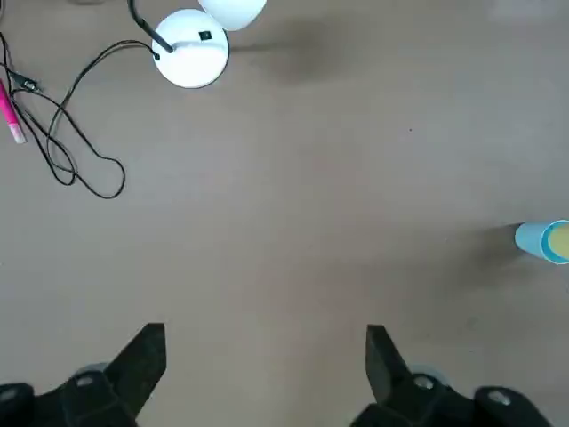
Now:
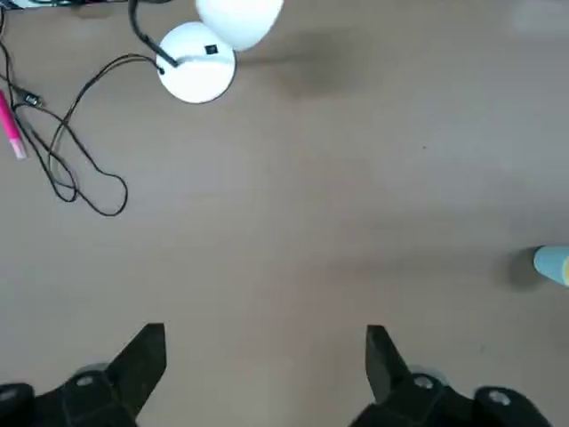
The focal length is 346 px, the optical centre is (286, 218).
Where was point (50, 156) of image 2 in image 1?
[48, 140]
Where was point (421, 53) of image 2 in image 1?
[407, 40]
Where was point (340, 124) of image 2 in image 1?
[329, 108]
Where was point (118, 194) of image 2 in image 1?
[116, 177]
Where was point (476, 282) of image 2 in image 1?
[460, 258]
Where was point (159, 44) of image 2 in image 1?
[155, 30]
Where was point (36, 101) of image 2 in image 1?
[34, 87]
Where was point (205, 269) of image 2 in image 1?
[201, 249]
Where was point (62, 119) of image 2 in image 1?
[60, 104]
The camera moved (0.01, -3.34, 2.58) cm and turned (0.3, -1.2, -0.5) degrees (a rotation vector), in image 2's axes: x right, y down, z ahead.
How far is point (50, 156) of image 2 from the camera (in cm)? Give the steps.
In image 1: (48, 140)
Lens distortion: small
With the camera's turn undone = (48, 140) rotated by (-0.3, 1.2, 0.5) degrees = (59, 141)
Disparity in y = 141 - 156 = -15 px
Pixels from centre = 141 - 218 = -77 px
Depth = (focal length * move down - pixels from centre * move ahead) / disparity = (346 * (-3.34) - (-77) * 2.58) / (-15) = (-1155.64 - (-198.66)) / (-15) = -956.98 / (-15) = 63.8 cm
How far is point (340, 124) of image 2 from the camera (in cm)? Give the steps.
In image 1: (329, 108)
Lens distortion: small
With the camera's turn undone = (329, 108) rotated by (-0.3, 1.2, 0.5) degrees = (337, 110)
Disparity in y = 110 - 124 = -14 px
Pixels from centre = 110 - 218 = -108 px
Depth = (focal length * move down - pixels from centre * move ahead) / disparity = (346 * (-3.34) - (-108) * 2.58) / (-14) = (-1155.64 - (-278.64)) / (-14) = -877 / (-14) = 62.6 cm
